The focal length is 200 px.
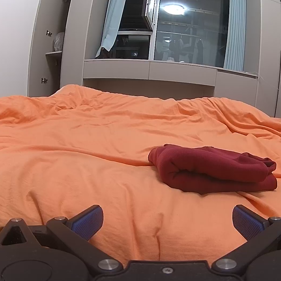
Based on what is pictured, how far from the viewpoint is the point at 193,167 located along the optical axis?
0.280 m

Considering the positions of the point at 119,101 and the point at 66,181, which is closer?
the point at 66,181

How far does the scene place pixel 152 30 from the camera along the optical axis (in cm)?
242.5

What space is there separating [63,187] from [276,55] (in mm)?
2398

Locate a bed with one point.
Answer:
(84, 145)

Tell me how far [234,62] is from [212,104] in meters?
1.563

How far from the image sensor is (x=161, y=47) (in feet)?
8.710

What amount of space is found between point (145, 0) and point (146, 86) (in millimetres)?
1020

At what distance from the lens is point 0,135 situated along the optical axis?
0.478 meters

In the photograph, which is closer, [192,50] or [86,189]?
[86,189]

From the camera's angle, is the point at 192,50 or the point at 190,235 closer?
the point at 190,235

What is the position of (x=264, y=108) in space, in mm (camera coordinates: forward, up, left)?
(1878, 386, -1339)

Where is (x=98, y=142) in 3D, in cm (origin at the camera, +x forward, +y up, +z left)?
(63.7, -0.4, 13.5)

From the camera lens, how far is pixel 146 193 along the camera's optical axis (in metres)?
0.245

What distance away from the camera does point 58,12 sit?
6.637 feet

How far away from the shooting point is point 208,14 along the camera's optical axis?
2.460 metres

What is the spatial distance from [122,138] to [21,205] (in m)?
0.519

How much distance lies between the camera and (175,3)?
96.26 inches
